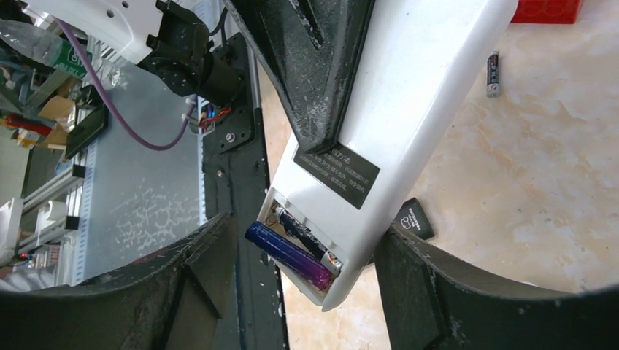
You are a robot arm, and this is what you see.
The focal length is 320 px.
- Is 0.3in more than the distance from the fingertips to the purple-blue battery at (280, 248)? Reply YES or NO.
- NO
